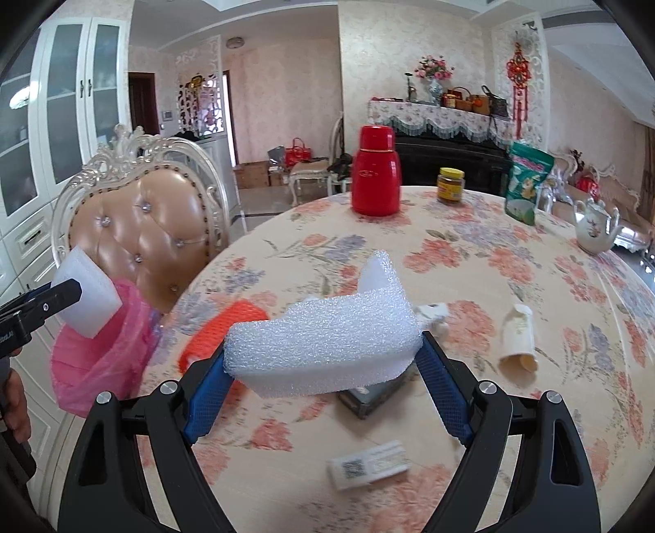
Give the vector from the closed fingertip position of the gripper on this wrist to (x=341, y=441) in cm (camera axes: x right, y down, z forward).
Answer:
(1.0, 12.9, 7.5)

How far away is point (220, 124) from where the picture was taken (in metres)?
2.714

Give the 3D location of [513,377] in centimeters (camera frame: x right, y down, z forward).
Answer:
(23.4, 13.4, 23.5)

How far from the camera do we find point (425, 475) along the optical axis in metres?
0.163

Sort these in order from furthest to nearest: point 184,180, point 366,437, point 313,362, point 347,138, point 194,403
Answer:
point 347,138, point 184,180, point 366,437, point 313,362, point 194,403

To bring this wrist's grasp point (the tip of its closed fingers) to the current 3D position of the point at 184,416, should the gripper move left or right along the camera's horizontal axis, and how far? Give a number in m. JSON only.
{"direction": "left", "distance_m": 0.048}

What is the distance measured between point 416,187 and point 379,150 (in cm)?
36.9

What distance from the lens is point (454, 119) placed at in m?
1.918

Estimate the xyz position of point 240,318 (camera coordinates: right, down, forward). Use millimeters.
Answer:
(-103, 55, 277)

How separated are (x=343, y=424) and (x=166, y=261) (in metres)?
0.564

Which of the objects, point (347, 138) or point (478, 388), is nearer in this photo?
point (478, 388)

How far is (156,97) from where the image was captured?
202.4 cm

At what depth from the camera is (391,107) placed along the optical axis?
1941 millimetres

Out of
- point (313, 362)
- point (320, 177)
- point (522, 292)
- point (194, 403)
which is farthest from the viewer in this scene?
point (320, 177)

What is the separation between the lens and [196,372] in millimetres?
80

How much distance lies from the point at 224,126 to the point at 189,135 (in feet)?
1.650

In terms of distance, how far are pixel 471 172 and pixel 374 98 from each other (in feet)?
3.999

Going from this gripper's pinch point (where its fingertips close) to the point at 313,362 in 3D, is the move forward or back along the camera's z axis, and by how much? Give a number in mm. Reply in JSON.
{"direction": "back", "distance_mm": 30}

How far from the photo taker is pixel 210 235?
604 mm

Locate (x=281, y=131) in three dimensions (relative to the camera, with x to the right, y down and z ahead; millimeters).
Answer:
(-779, -2242, 3585)

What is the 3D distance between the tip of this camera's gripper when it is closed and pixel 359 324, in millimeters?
27

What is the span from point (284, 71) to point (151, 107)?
2109mm

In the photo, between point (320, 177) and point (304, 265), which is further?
point (320, 177)

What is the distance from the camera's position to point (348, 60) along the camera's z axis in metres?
1.957

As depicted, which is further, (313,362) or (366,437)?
(366,437)

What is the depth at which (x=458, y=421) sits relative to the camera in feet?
0.211

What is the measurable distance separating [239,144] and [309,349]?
447.7cm
